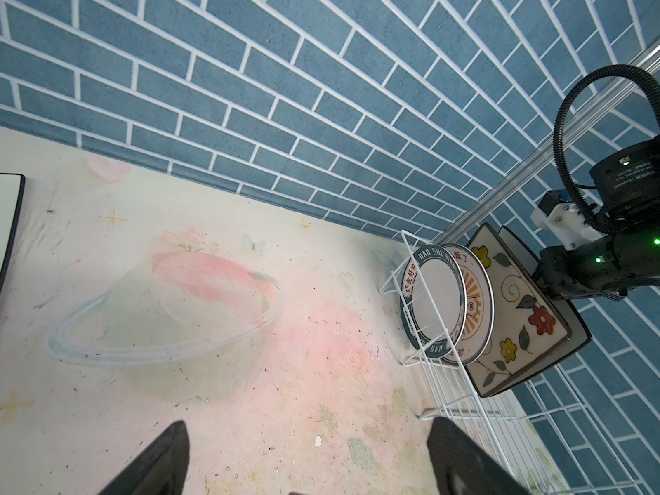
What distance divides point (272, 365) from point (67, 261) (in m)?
0.258

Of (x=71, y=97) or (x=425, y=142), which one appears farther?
(x=425, y=142)

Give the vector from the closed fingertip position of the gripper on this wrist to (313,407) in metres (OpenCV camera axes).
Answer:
(-0.014, 0.133, 0.250)

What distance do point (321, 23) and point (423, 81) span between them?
20.5cm

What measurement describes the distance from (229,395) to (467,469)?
0.284 metres

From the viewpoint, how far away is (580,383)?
1.969 feet

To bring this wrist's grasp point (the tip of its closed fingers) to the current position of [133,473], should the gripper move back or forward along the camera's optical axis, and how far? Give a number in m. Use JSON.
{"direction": "back", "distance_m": 0.027}

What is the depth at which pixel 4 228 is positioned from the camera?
268 mm

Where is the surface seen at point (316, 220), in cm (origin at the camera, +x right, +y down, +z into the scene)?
(-3.4, -5.0, 61.2)

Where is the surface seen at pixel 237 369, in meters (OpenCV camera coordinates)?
(-0.112, 0.137, 0.314)

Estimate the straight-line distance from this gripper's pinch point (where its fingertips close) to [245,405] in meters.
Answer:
0.247

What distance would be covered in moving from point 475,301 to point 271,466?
1.204 ft

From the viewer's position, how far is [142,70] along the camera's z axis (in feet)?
1.221

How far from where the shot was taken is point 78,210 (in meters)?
0.326

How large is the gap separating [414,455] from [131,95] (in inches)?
24.38

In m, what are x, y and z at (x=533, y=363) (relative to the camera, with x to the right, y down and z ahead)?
(0.287, 0.156, 0.408)

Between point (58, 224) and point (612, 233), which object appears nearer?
point (58, 224)

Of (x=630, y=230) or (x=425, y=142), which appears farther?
(x=425, y=142)

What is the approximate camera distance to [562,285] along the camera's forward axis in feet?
1.247

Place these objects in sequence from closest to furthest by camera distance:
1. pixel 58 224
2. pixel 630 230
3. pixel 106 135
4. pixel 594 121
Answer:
pixel 58 224
pixel 630 230
pixel 106 135
pixel 594 121

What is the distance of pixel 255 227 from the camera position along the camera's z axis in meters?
0.490

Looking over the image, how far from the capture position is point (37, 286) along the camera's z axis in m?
0.253

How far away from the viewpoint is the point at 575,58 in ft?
1.930

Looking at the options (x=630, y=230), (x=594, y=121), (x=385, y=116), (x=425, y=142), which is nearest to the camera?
(x=630, y=230)

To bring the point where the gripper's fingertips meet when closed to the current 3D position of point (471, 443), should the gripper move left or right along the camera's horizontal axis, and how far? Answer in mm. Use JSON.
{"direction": "right", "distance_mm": 49}

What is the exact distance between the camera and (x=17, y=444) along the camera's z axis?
0.182 metres

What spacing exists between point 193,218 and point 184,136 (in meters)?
0.130
